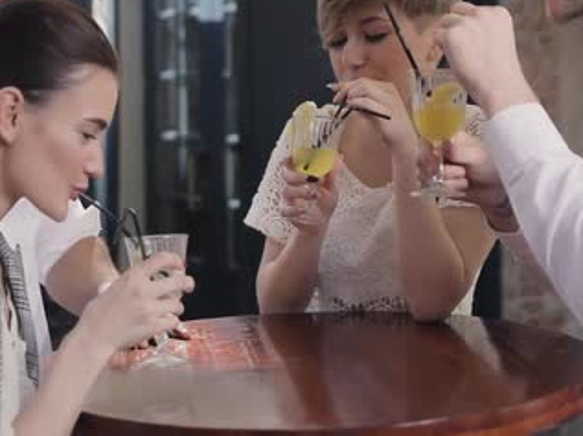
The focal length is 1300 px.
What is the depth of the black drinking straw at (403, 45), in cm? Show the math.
Endpoints: (385, 4), (420, 78)
Actual span ≈ 16.9 cm
Span in the image = sqrt((420 - 385)^2 + (78 - 4)^2) = 82 px
Distance from the camera = focal length * actual span / span in the image = 1300 * 16.9 / 82 = 267.9 cm
